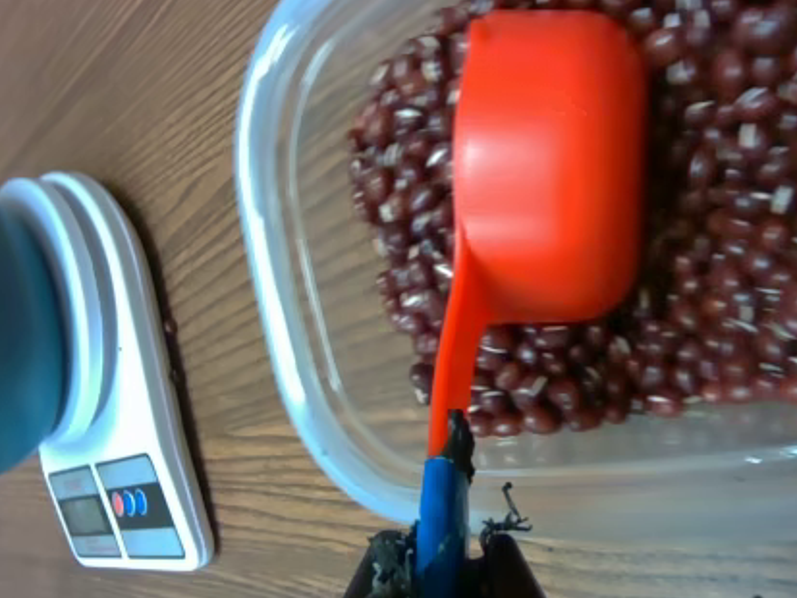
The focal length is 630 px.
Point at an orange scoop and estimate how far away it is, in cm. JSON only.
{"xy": [550, 124], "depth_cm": 10.1}
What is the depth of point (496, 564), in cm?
7.9
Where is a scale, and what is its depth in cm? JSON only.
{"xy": [116, 462], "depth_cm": 32.4}
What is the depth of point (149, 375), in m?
0.299
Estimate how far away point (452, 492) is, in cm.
8.6
